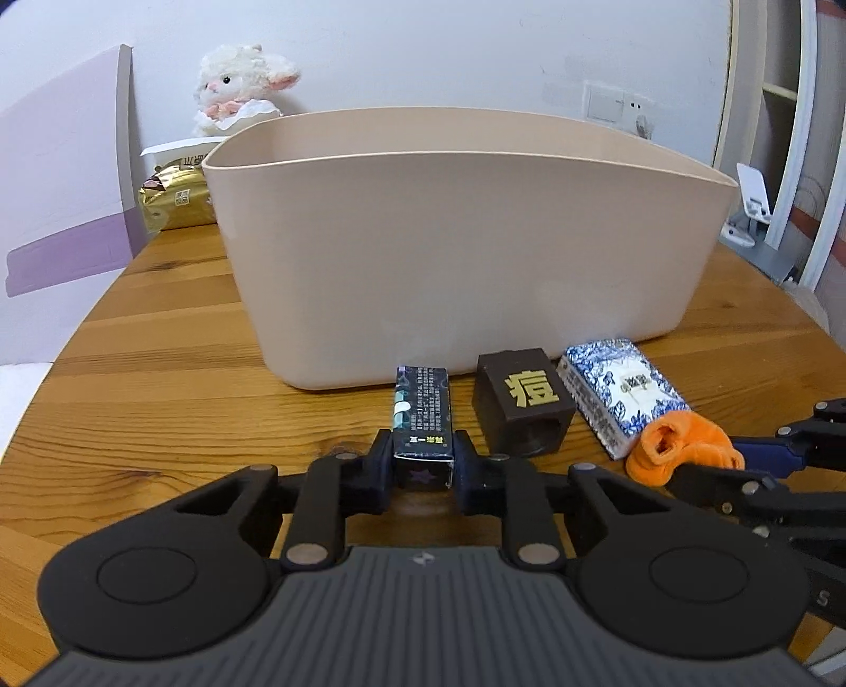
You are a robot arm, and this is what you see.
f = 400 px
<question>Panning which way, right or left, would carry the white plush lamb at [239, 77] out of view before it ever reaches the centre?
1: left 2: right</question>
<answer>2: right</answer>
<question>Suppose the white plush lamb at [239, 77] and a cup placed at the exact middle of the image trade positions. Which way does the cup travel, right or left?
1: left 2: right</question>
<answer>1: left</answer>
